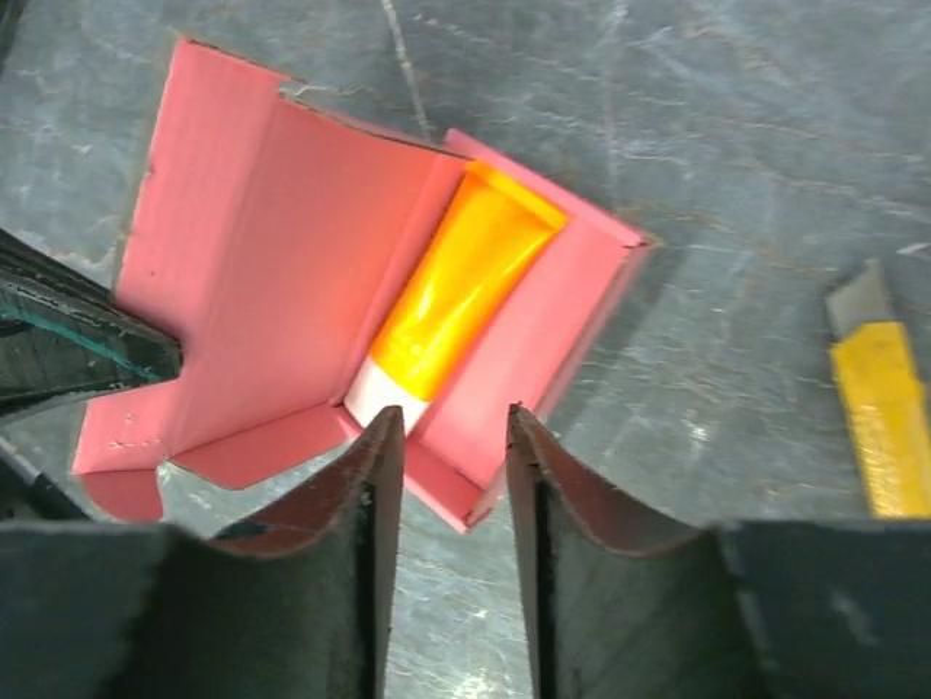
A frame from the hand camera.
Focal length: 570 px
Between the box at column 285, row 217 and the image centre, which has the larger pixel x-coordinate, the object or the centre?
(A) the centre (B) the object
A
Suppose the lens faces south horizontally: is the box at column 285, row 217 more to the east or west of the image centre?
(A) west (B) east
B
